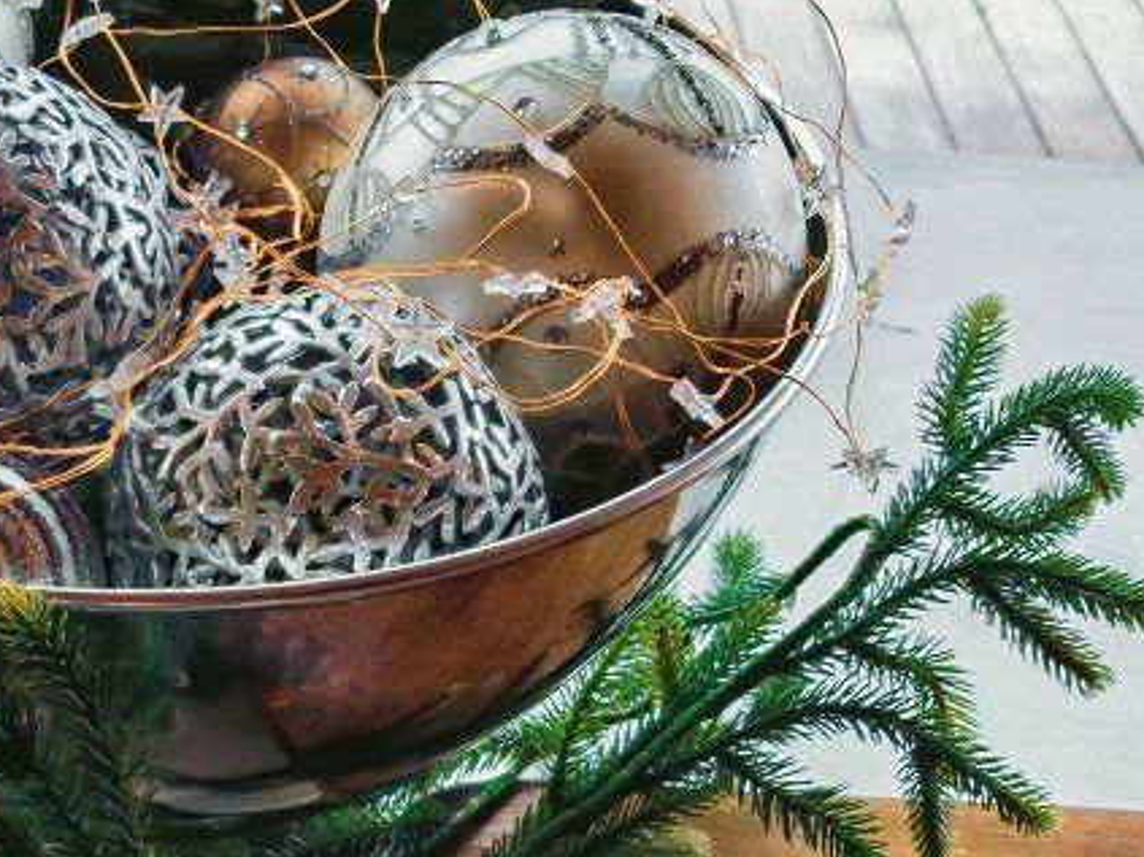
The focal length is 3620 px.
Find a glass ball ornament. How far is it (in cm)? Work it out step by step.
Position in the image: (590, 228)
Edges: (423, 66), (747, 396)
Size in pixels = sqrt((747 - 423)**2 + (396 - 66)**2) = 462 px
Physical size ~ 11.3 cm
Distance from the camera = focal length * physical size / size in pixels = 3620 * 11.3 / 462 = 88.5 cm
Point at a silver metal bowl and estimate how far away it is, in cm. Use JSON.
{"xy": [401, 625], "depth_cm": 79.2}
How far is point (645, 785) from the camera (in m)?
0.896
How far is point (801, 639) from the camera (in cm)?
90.7
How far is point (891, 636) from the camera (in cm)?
92.8
